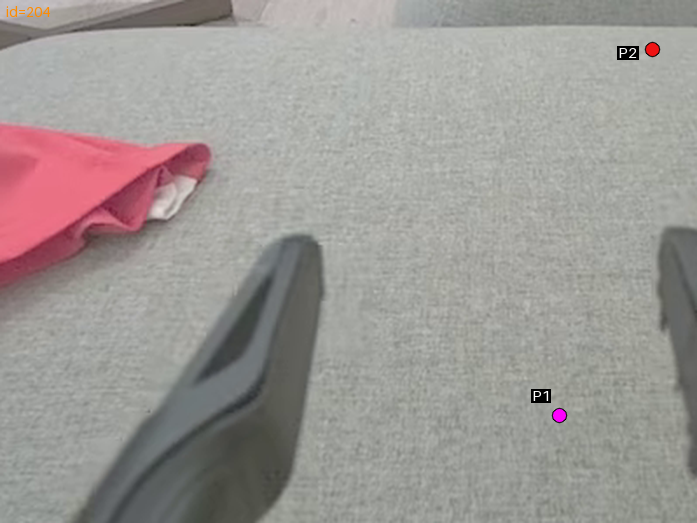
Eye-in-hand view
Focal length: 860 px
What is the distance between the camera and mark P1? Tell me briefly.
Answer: From the lens, mark P1 is about 220 millimetres away.
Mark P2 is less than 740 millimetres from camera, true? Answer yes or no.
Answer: Yes.
